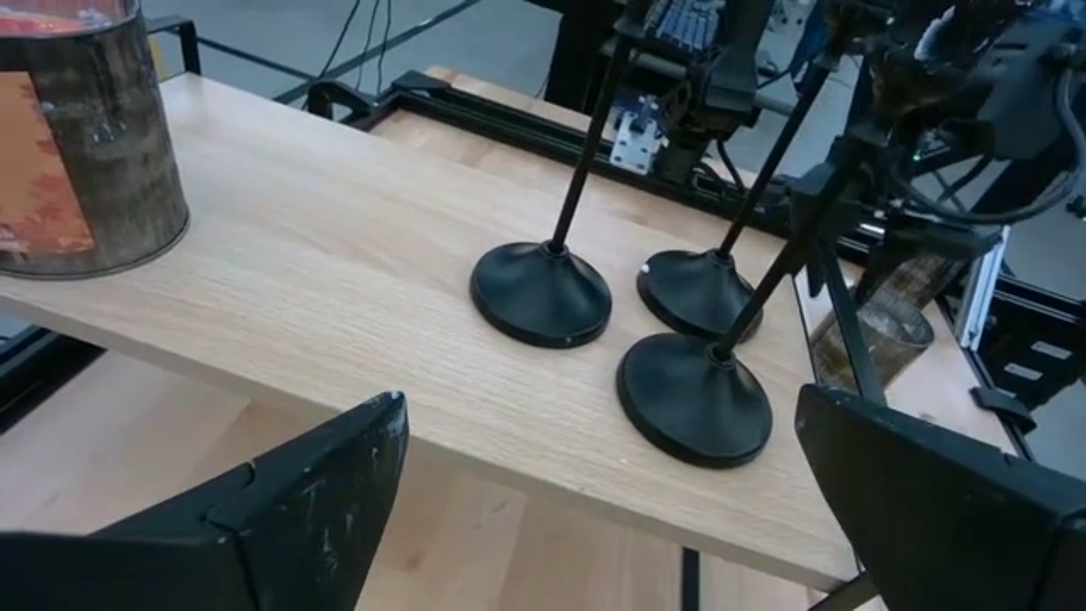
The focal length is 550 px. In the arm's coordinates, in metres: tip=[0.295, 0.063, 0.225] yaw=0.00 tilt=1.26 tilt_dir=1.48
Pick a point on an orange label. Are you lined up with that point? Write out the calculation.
Orange label: pixel (43, 223)
Spot straight below the gripper: (514, 592)
Gap right in the picture ≈ -0.177 m
Gap up in the picture ≈ 0.093 m
Picture right, in the arm's axes = (cos(yaw), sin(yaw)) = (cos(0.00), sin(0.00)) = (1.000, 0.000)
Picture up, in the arm's axes = (-sin(yaw), cos(yaw)) = (0.000, 1.000)
Move = gap right * picture right + gap up * picture up = -0.177 * (1.000, 0.000) + 0.093 * (0.000, 1.000) = (-0.177, 0.093) m
New position = tip + move = (0.295, 0.063) + (-0.177, 0.093) = (0.118, 0.156) m
Length of the move = sqrt((-0.177)^2 + 0.093^2) = 0.200 m
Lined up (within 0.02 m)? 0.200 >= 0.02, so no
